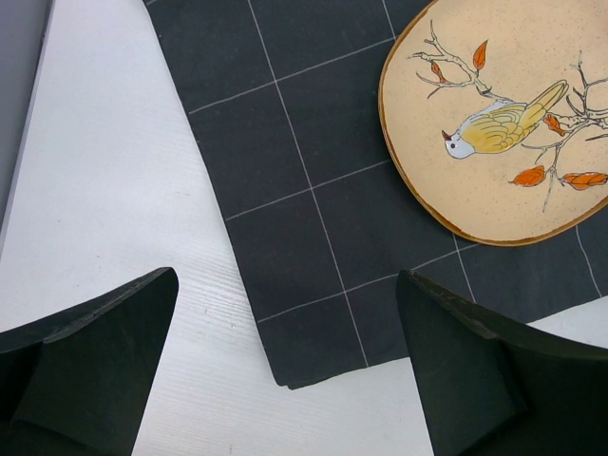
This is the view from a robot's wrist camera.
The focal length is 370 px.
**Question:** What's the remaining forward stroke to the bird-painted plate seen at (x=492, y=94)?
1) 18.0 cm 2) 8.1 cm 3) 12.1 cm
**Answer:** 1)

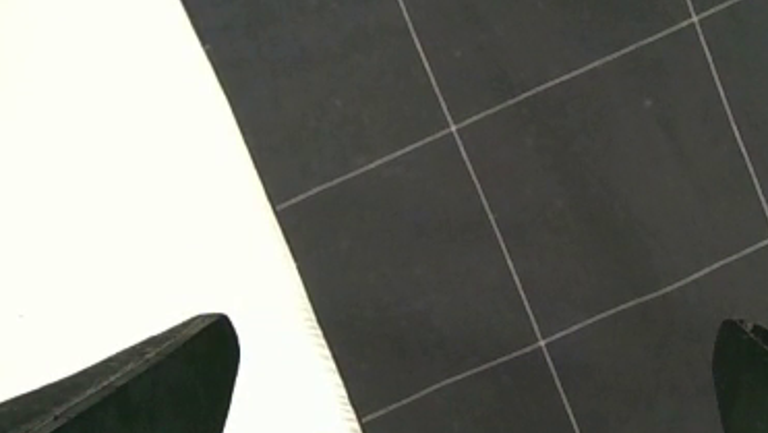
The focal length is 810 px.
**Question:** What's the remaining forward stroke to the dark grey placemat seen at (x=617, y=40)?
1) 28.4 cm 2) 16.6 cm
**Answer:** 2)

